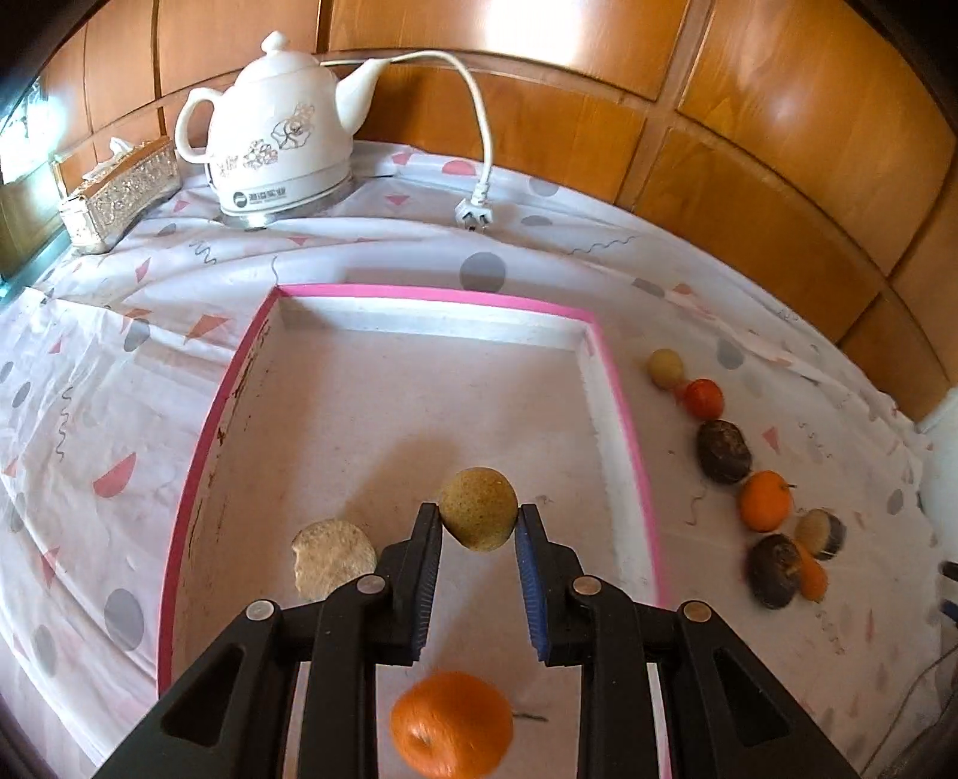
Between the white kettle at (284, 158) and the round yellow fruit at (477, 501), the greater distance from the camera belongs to the white kettle.
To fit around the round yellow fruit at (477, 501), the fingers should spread 2.4 cm.
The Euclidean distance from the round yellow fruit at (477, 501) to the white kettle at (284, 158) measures 31.4 cm.
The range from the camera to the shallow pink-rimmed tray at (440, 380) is 19.0 cm.
